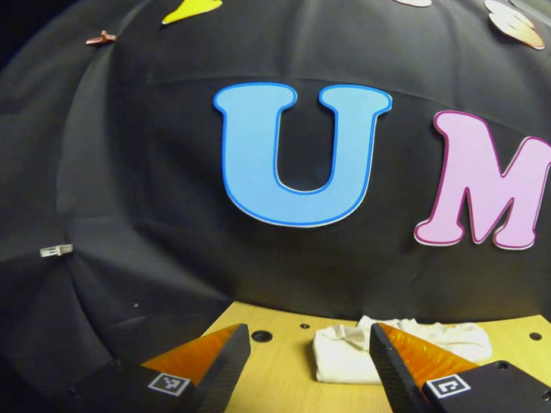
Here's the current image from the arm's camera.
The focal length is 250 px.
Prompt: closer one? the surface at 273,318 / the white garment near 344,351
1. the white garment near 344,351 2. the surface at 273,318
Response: 1.

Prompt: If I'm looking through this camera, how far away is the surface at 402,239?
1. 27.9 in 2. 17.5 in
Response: 2.

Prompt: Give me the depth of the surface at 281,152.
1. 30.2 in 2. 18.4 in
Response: 2.

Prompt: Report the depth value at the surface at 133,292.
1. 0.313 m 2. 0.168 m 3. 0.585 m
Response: 3.

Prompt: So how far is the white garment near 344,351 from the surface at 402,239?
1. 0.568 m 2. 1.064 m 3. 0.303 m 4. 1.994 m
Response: 3.

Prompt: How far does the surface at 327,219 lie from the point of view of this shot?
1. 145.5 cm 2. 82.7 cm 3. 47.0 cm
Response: 3.

